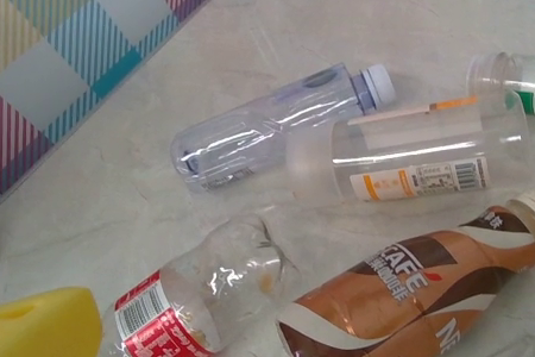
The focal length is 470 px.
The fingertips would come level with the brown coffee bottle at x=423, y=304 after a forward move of 92 mm.
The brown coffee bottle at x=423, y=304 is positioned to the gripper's right.
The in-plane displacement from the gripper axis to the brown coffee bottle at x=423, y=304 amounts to 45 mm right and 96 mm down.
